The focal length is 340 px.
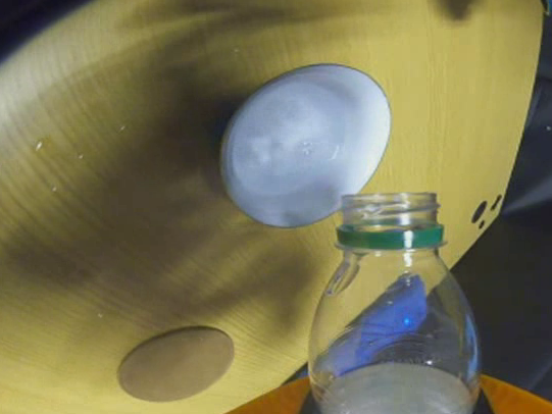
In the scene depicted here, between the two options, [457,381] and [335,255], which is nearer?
[457,381]

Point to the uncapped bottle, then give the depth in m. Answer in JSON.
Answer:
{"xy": [394, 341], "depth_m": 0.086}

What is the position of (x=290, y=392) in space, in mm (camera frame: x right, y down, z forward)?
(1, 81, 114)

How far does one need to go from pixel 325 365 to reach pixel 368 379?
0.016m

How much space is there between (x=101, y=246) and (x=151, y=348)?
7.5 centimetres

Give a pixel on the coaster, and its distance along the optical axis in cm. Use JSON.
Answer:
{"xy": [176, 363], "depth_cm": 18.7}

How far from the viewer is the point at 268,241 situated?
0.206m

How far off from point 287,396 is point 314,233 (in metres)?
0.138

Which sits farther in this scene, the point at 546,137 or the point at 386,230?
the point at 546,137

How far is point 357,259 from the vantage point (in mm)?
100

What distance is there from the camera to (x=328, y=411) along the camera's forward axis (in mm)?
95

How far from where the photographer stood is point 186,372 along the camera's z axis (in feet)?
0.637

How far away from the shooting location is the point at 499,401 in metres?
0.078

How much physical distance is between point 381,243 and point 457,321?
38 millimetres

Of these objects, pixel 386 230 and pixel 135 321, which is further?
pixel 135 321

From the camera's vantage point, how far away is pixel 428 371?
0.265 feet

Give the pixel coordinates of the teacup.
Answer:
(305, 145)

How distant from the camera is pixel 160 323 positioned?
0.565 ft

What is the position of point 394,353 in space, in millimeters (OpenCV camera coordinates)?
(33, 48, 85)

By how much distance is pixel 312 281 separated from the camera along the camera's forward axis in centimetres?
24.8
